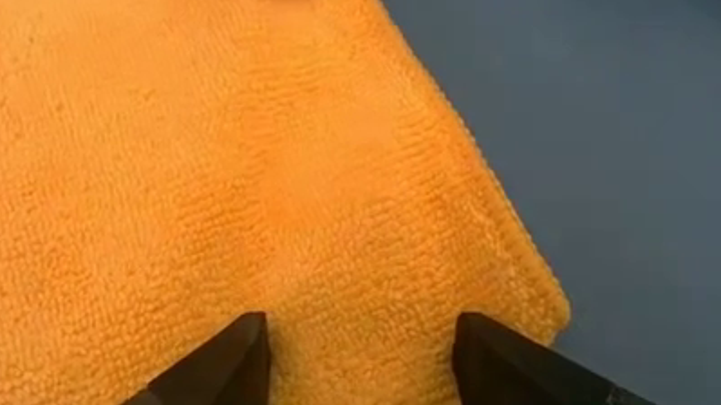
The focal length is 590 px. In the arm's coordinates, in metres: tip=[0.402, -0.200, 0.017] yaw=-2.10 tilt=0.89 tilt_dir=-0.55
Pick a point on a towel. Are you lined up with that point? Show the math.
Towel: at (94, 136)
Going straight down, the gripper lands at: (361, 342)
Error right in the image: about -0.056 m
Error up in the image: about 0.045 m
Image right, in the arm's axes = (cos(yaw), sin(yaw)) = (cos(-2.10), sin(-2.10)) = (-0.505, -0.863)
Image up, in the arm's axes = (-sin(yaw), cos(yaw)) = (0.863, -0.505)
Move = error right * image right + error up * image up = -0.056 * (-0.505, -0.863) + 0.045 * (0.863, -0.505) = (0.067, 0.026) m
New position = tip + move = (0.402, -0.200) + (0.067, 0.026) = (0.469, -0.174) m
Length of the move = sqrt(0.067^2 + 0.026^2) = 0.072 m
Lined up (within 0.02 m)? 0.072 >= 0.02, so no
